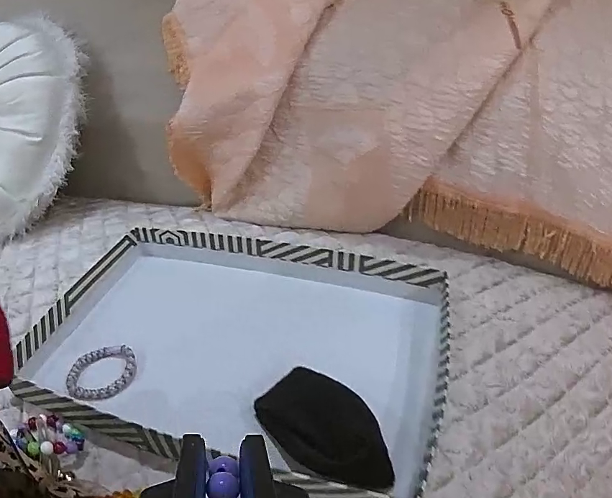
The camera is separated from point <363, 162> by four hundred sixty-seven millimetres.
Of point <279, 439> and point <464, 236>, the one farther from the camera is point <464, 236>.
The scene depth at point <103, 224> is five hundred sixty-four millimetres.
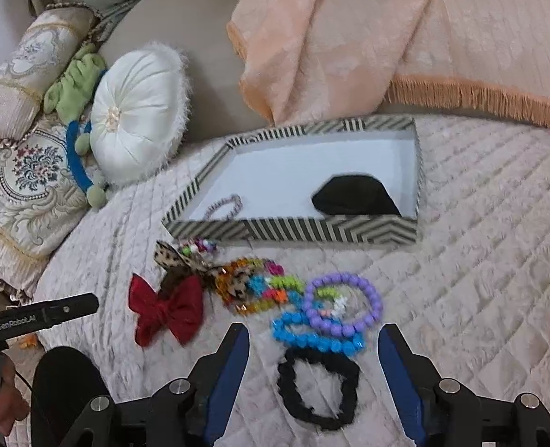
The camera is separated from point <283, 395> by one hundred seventy-three millimetres.
Of point <84, 254> and point <233, 278>, the one farther from the camera is point <84, 254>.
The scene depth at point <297, 378> is one hundred ninety-two millimetres.
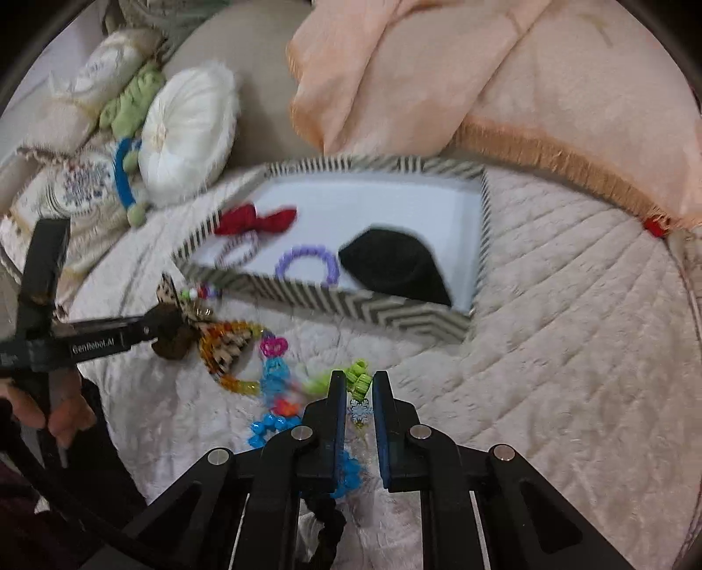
The camera is separated from point <490, 397> by one hundred fifty-one millimetres.
Of point <310, 239> and point <397, 287>, the one farther from the camera is point <310, 239>.
The scene depth at point <234, 468> is sixty-three millimetres.
